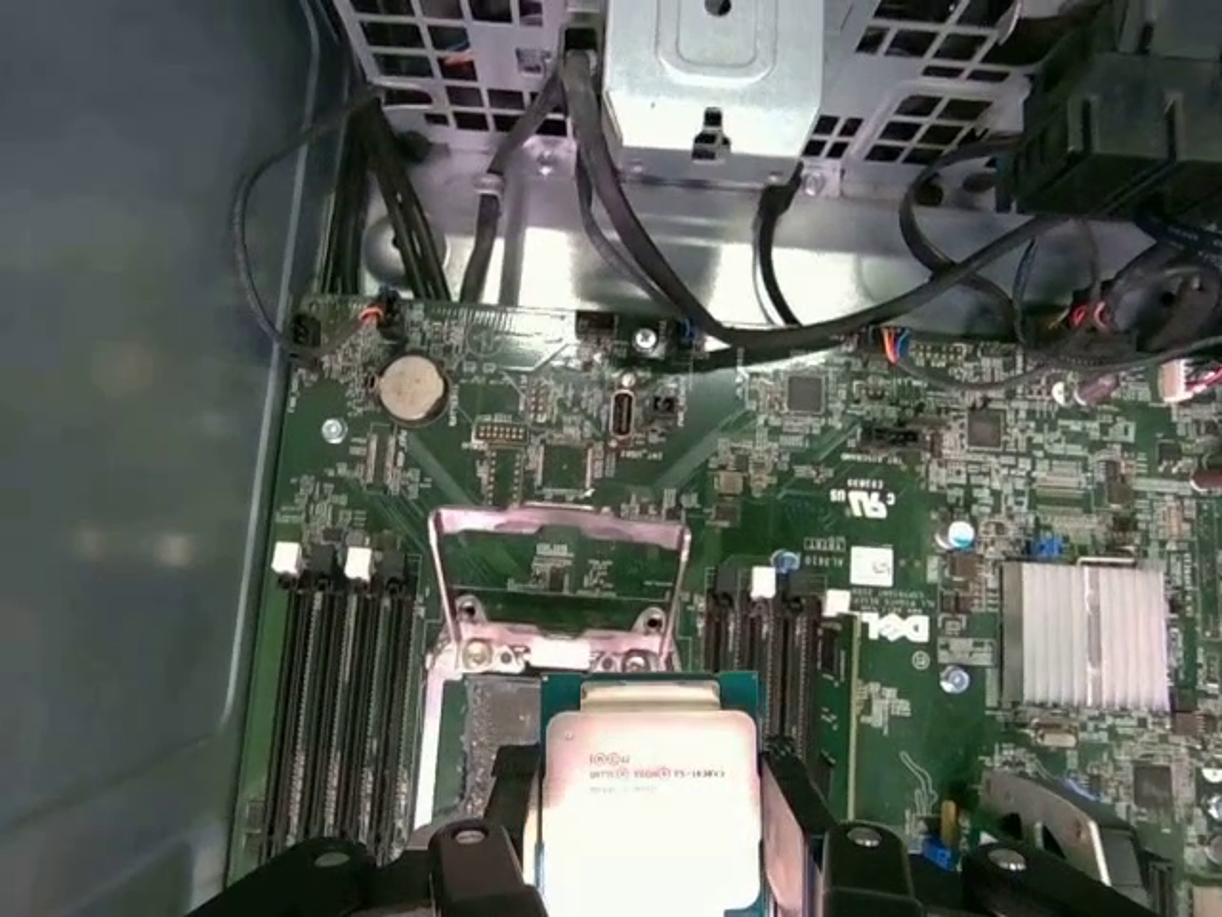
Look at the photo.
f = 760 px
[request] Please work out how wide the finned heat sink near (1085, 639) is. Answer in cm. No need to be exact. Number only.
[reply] 5
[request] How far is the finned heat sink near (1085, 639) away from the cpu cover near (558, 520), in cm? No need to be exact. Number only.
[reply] 16
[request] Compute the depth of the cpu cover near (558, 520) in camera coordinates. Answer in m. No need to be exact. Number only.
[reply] 0.23
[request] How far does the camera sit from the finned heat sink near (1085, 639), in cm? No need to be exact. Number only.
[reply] 22
